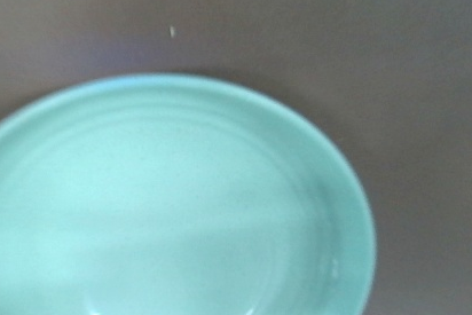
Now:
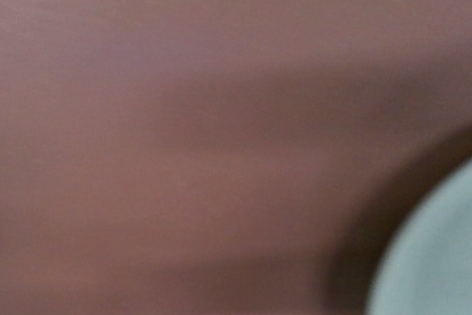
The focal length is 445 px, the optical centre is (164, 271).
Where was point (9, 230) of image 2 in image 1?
out of view
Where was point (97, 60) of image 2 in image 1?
out of view
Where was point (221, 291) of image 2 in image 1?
out of view
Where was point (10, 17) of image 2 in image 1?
out of view
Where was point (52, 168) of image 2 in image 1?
out of view
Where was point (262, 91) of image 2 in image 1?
out of view
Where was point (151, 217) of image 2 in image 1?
out of view
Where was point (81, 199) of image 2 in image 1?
out of view
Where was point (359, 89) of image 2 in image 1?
out of view
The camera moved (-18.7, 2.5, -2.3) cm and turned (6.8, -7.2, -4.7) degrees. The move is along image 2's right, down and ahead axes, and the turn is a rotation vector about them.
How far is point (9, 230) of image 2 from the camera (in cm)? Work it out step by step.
In image 1: out of view, so can't triangulate
Depth by eye: about 25.4 cm
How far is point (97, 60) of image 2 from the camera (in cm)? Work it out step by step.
In image 1: out of view, so can't triangulate
Depth by eye: about 20.8 cm
